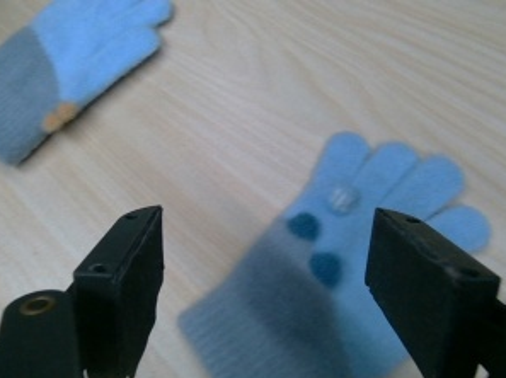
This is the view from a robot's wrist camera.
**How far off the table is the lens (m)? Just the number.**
0.161

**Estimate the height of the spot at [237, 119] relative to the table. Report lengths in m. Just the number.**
0.000

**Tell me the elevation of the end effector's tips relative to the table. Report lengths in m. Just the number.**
0.053

